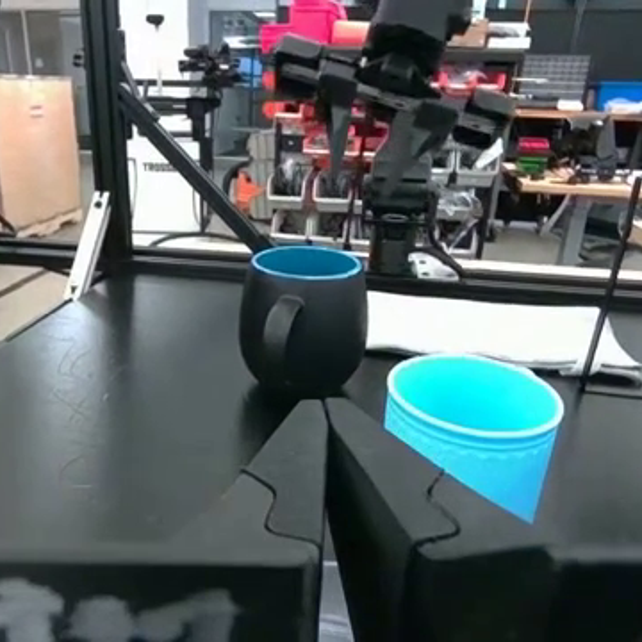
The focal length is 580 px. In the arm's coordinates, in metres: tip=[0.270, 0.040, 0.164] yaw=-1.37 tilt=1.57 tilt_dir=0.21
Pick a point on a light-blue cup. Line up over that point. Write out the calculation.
Light-blue cup: pixel (473, 411)
Where the gripper would land: below the picture
Offset right in the picture ≈ 0.112 m
Offset up in the picture ≈ 0.201 m
Picture right, in the arm's axes = (cos(yaw), sin(yaw)) = (cos(-1.37), sin(-1.37)) = (0.199, -0.980)
Picture up, in the arm's axes = (-sin(yaw), cos(yaw)) = (0.980, 0.199)
Move = offset right * picture right + offset up * picture up = 0.112 * (0.199, -0.980) + 0.201 * (0.980, 0.199) = (0.219, -0.070) m
New position = tip + move = (0.270, 0.040) + (0.219, -0.070) = (0.489, -0.030) m
Length of the move = sqrt(0.219^2 + (-0.070)^2) = 0.230 m
Lined up to begin with (within 0.02 m)? 0.230 >= 0.02, so no
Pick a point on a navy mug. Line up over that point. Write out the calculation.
Navy mug: pixel (304, 314)
Where the gripper would land: below the picture
Offset right in the picture ≈ 0.018 m
Offset up in the picture ≈ 0.301 m
Picture right, in the arm's axes = (cos(yaw), sin(yaw)) = (cos(-1.37), sin(-1.37)) = (0.199, -0.980)
Picture up, in the arm's axes = (-sin(yaw), cos(yaw)) = (0.980, 0.199)
Move = offset right * picture right + offset up * picture up = 0.018 * (0.199, -0.980) + 0.301 * (0.980, 0.199) = (0.299, 0.042) m
New position = tip + move = (0.270, 0.040) + (0.299, 0.042) = (0.569, 0.082) m
Length of the move = sqrt(0.299^2 + 0.042^2) = 0.302 m
Lined up to begin with (within 0.02 m)? 0.302 >= 0.02, so no
